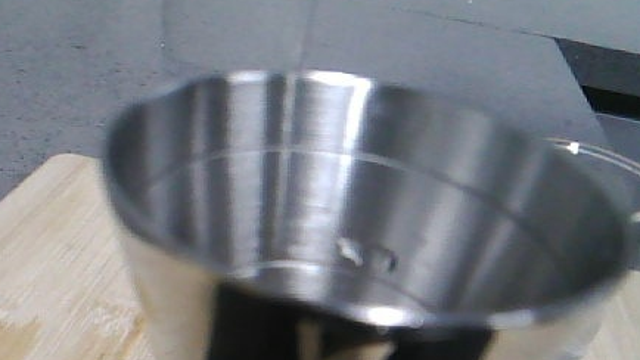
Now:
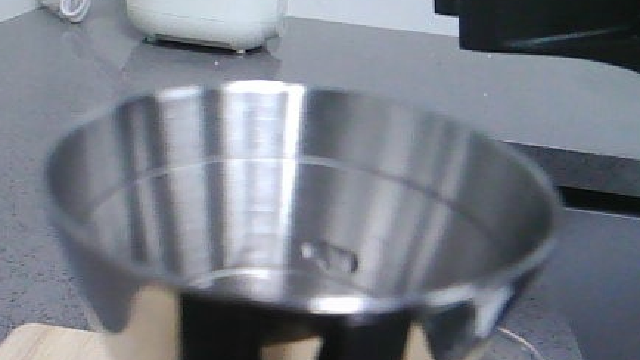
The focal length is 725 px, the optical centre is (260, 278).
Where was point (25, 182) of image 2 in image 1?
[60, 37]
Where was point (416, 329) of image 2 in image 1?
moved
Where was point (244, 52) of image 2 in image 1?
out of view
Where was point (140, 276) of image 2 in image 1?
moved
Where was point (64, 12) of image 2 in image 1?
out of view
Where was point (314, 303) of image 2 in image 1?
moved
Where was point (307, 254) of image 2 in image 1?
moved
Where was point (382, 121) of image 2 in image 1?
moved
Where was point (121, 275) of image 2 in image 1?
moved
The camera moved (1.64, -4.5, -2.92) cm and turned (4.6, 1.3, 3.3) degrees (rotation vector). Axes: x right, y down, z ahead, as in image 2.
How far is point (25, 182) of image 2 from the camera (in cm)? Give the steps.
Same point in image 1: (60, 37)
Lens distortion: small
With the camera's turn undone = (60, 37) rotated by (-4.6, -1.3, -3.3) degrees = (35, 111)
Shift in y = 111 − 182 = -71 px
Pixels from centre = 111 − 278 = -167 px
Depth = (focal length × move down − pixels from centre × move ahead) ÷ shift = (725 × (-4.5) − (-167) × (-2.92)) ÷ (-71) = (-3262.5 − 487.64) ÷ (-71) = -3750.14 ÷ (-71) = 52.8 cm
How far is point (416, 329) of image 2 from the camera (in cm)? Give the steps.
Same point in image 1: it moved, so can't triangulate
Depth ≈ 6.2 cm
